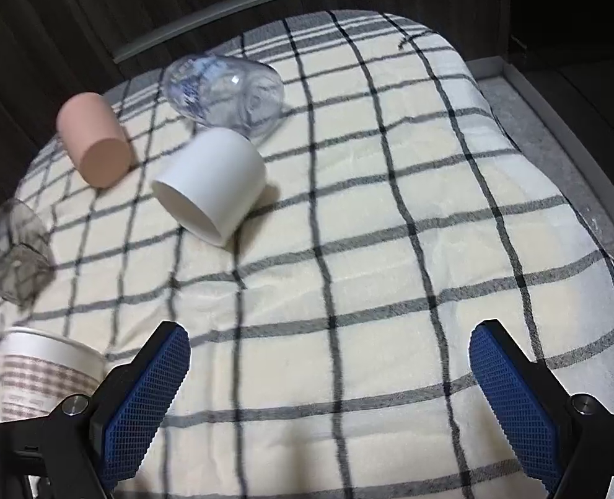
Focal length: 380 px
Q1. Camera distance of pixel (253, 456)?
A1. About 19.2 centimetres.

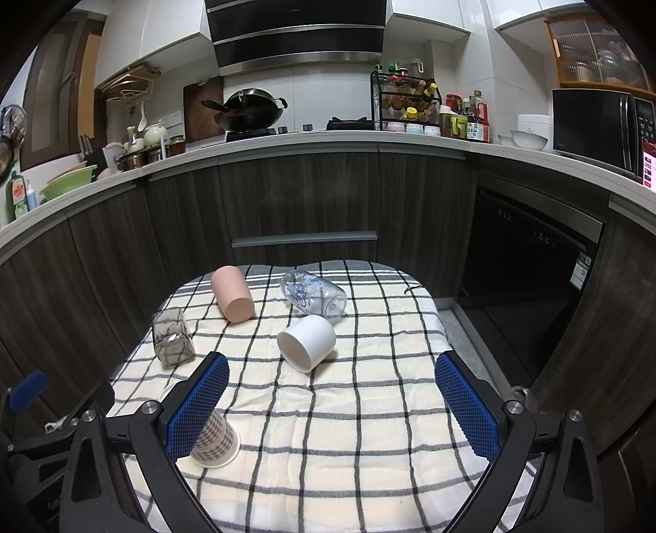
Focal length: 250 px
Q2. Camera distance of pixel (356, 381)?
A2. About 32.8 centimetres.

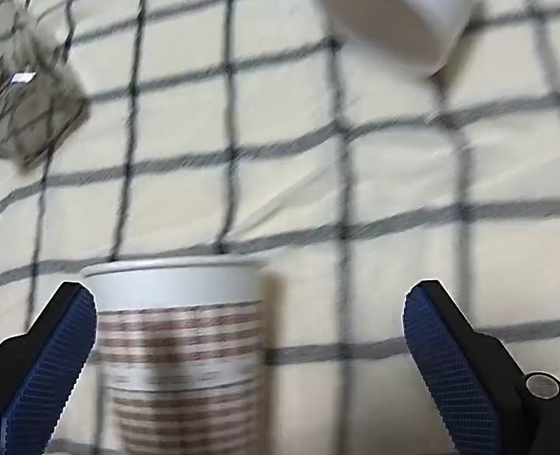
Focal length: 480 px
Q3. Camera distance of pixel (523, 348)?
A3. About 17.6 centimetres.

